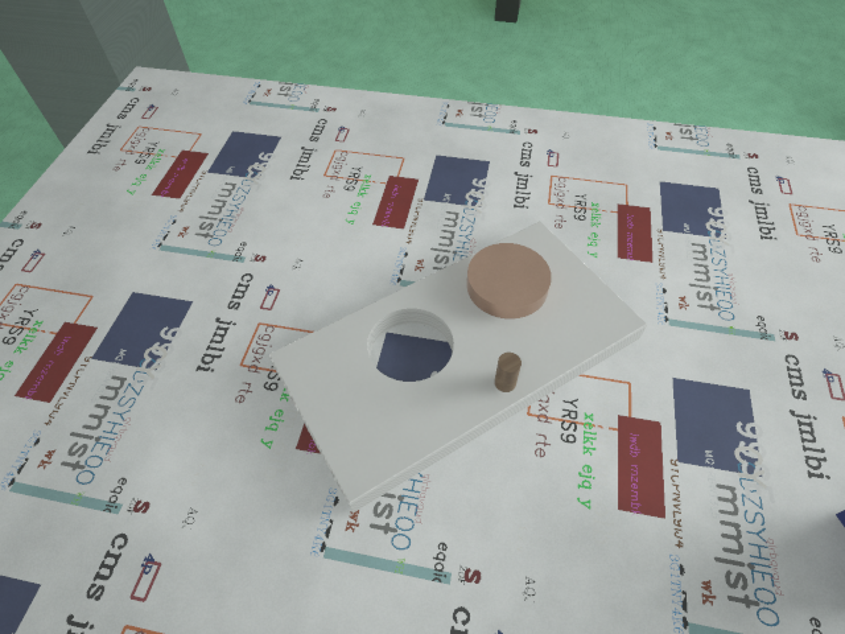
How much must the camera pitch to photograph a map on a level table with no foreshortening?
35 degrees
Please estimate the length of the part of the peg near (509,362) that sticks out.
20 millimeters
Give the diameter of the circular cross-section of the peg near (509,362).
11 millimeters
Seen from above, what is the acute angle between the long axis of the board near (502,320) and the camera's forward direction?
59 degrees
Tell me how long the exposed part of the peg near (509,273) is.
11 millimeters
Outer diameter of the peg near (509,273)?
46 millimeters
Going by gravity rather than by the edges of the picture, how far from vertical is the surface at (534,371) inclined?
90 degrees
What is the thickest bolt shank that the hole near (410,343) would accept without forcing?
46 millimeters
